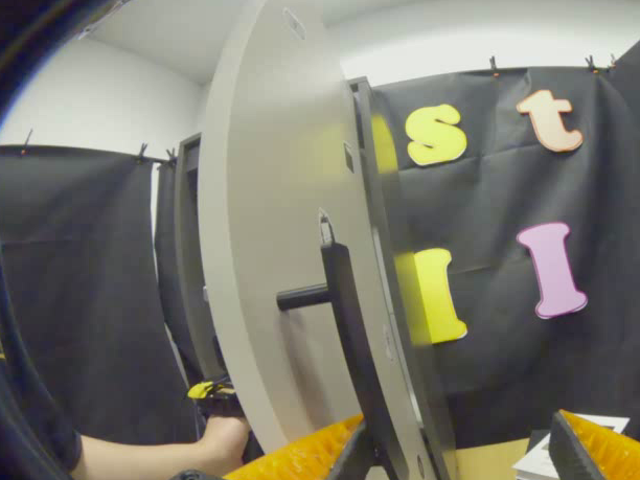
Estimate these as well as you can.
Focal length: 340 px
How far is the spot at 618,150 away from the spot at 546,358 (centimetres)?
82.3 cm
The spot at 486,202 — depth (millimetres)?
941 mm
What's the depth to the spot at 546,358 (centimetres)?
72.9 cm
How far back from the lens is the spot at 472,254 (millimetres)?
912 mm
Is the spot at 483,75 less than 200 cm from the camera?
yes
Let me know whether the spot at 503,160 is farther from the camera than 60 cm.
yes
